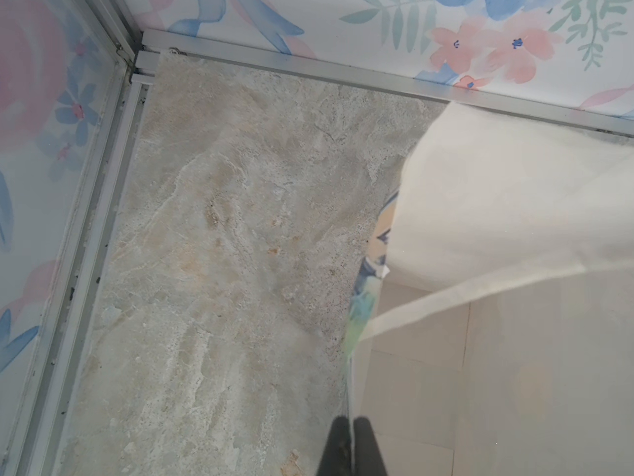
Guess how far the surface at (302, 18) is from the lens. I need it in cm. Answer in a sentence. Answer: The estimated depth of the surface at (302, 18) from the camera is 37.5 cm.
Please compute the straight-line distance between the surface at (46, 129) and the surface at (238, 166). I need it in cm. Answer in a sentence. Answer: Between the surface at (46, 129) and the surface at (238, 166), the distance is 18.1 cm.
I need the depth offset of the surface at (238, 166) relative to the surface at (317, 385), please. I need it in cm. Answer in a sentence. Answer: The distance from the camera to the surface at (238, 166) minus the distance to the surface at (317, 385) comes out to 5.0 cm.
The surface at (12, 148) is how far from the camera? I need it in cm. Answer in a sentence. Answer: The range from the camera to the surface at (12, 148) is 32.4 cm.
What is the direct line distance between the surface at (302, 18) and the surface at (317, 385)? I need it in cm. Answer in a sentence. Answer: The surface at (302, 18) and the surface at (317, 385) are 36.4 cm apart.
For the log: distance between the surface at (296, 225) and the surface at (12, 148)? I need it in cm. Answer in a sentence. Answer: As the crow flies, the surface at (296, 225) to the surface at (12, 148) is 25.2 cm.
Which is at a greater distance from the camera, the surface at (46, 129) or the surface at (257, 464)? Answer in a sentence. Answer: For the surface at (46, 129) versus the surface at (257, 464), the deeper object is the surface at (46, 129).
Are the camera and the surface at (296, 225) less than 20 cm apart? Answer yes or no. Answer: No
